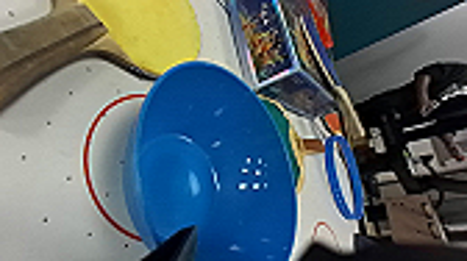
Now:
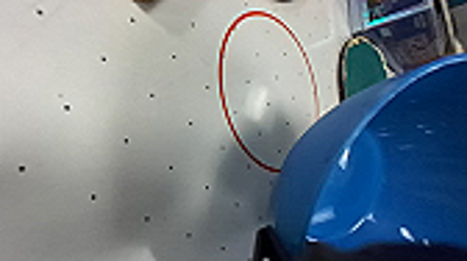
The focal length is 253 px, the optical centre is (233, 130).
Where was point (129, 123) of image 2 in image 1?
out of view
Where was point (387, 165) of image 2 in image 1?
[270, 216]
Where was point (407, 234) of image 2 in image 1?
out of view
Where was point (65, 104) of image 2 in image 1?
out of view
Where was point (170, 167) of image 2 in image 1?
out of view
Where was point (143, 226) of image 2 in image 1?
out of view
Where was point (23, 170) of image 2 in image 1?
out of view
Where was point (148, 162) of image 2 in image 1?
out of view
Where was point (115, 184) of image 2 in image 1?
out of view
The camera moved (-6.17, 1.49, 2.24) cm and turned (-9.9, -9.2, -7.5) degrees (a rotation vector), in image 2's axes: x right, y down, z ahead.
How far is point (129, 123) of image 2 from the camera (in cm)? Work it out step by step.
In image 1: out of view, so can't triangulate
Depth ~ 11.5 cm
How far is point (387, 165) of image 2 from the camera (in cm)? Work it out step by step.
In image 1: (270, 216)
Lens distortion: small
Corrected for the turn = (270, 216) rotated by (9.9, 9.2, 7.5) degrees = (301, 178)
Shift in x = 301 - 387 = -86 px
Pixels from centre = 301 - 233 = 68 px
Depth = (focal length * move right - pixels from centre * move ahead) / shift = (253 * (-6.17) - 68 * 2.24) / (-86) = (-1561.01 - 152.32) / (-86) = -1713.33 / (-86) = 19.9 cm
